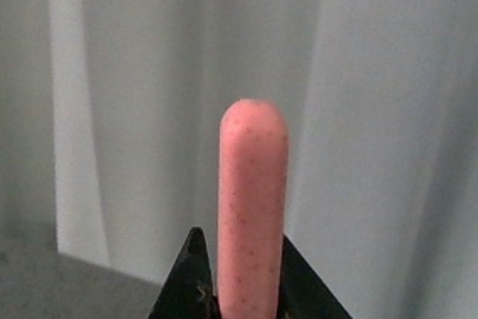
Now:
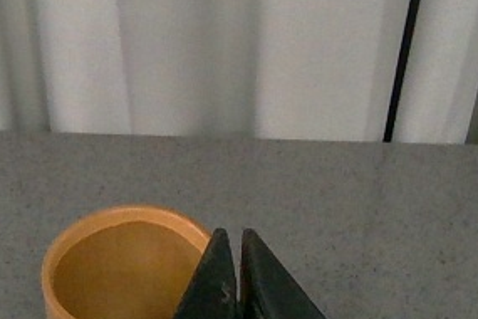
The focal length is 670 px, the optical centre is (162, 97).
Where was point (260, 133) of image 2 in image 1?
out of view
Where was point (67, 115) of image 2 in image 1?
out of view
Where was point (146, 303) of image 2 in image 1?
out of view
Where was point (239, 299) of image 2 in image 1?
on the gripper
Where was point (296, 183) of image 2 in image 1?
out of view
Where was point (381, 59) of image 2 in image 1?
out of view
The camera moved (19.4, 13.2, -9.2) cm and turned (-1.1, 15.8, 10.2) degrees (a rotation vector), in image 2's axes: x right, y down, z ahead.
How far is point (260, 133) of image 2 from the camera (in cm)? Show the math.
In image 1: out of view, so can't triangulate
Depth ≈ 62.1 cm
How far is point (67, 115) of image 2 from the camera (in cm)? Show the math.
In image 1: out of view, so can't triangulate
Depth ≈ 62.4 cm
